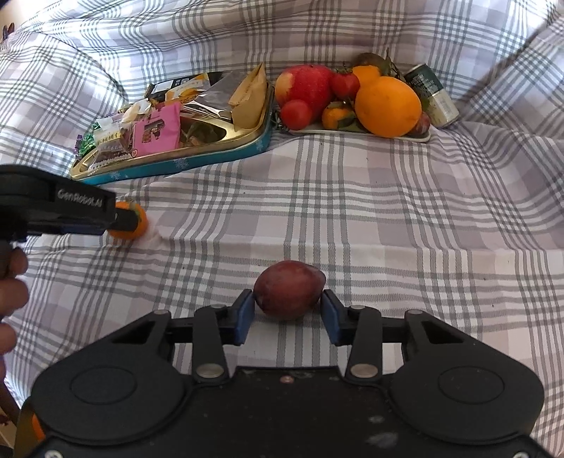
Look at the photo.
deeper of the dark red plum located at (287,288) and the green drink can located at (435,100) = green drink can
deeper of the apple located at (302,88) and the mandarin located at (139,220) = apple
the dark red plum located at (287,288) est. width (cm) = 3.3
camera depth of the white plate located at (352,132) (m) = 0.270
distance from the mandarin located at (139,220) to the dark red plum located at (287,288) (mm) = 149
